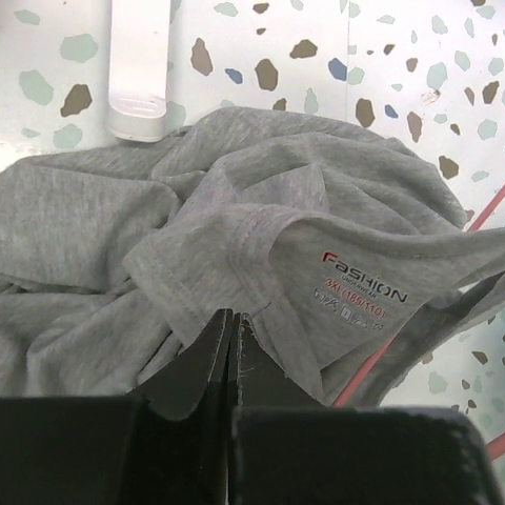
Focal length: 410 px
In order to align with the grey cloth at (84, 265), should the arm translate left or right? left
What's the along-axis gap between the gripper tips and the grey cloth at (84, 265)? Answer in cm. 4.5 centimeters
